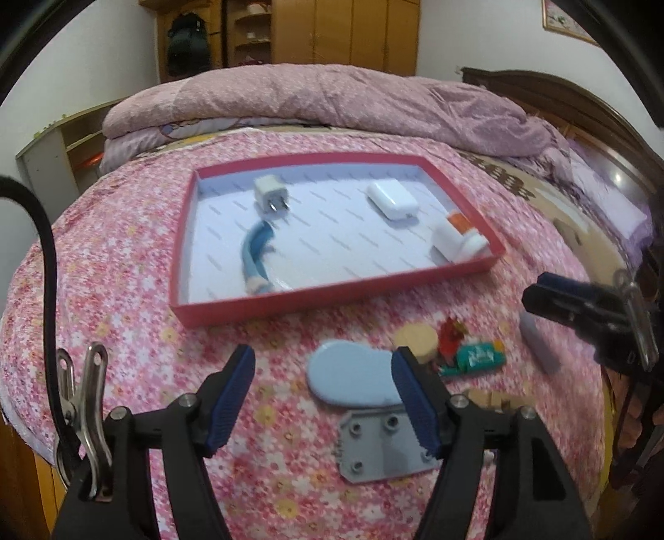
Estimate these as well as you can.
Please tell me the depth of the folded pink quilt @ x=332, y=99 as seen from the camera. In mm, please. approximately 578 millimetres
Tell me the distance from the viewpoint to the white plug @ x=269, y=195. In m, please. approximately 0.216 metres
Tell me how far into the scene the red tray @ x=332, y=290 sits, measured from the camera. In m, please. approximately 0.159 metres
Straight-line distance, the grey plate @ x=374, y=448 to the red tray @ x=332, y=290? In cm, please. approximately 10.1 centimetres
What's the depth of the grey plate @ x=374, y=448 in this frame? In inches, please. approximately 4.8 inches
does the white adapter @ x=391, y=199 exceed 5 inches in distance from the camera yep
